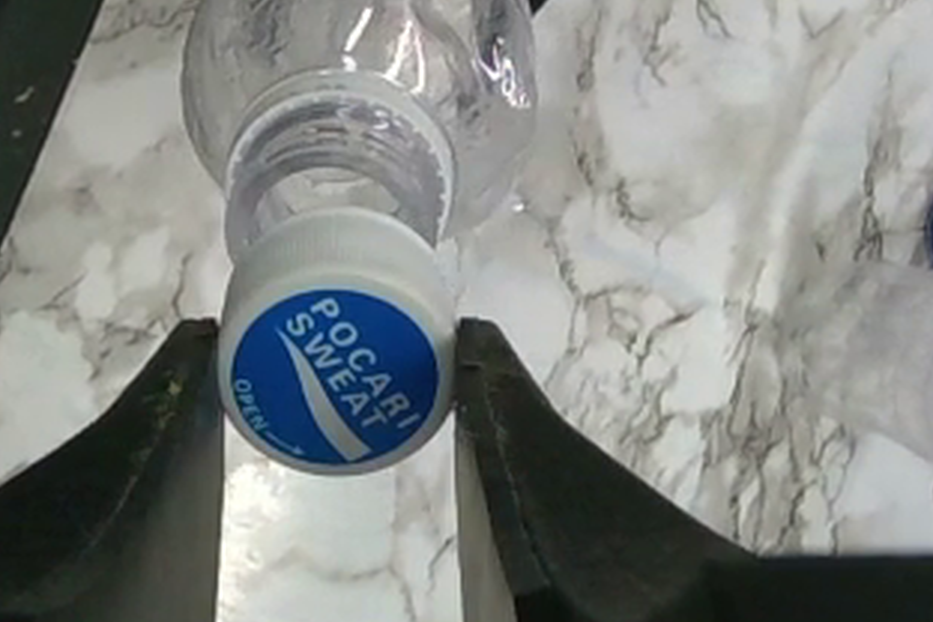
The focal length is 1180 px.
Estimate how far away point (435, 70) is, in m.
0.164
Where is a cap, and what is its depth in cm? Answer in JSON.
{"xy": [336, 324], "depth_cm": 13.3}
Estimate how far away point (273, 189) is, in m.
0.151
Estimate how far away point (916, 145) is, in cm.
46.5
